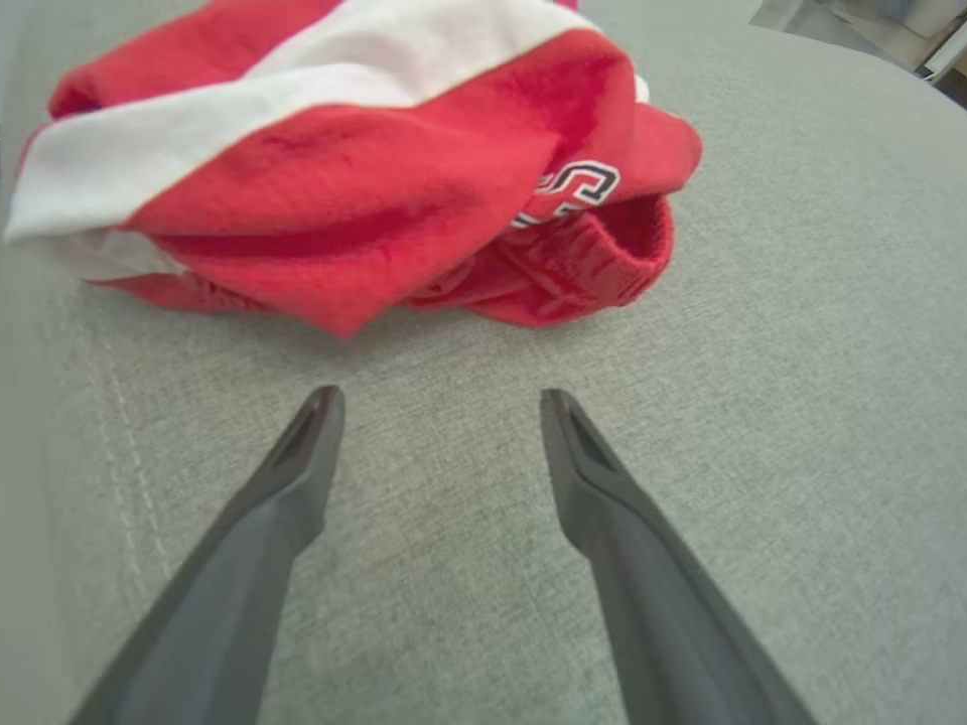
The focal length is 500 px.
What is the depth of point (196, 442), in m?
0.137
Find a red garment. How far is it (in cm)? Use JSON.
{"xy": [323, 159], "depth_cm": 10.2}
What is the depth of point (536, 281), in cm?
14.2
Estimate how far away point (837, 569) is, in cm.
13.6
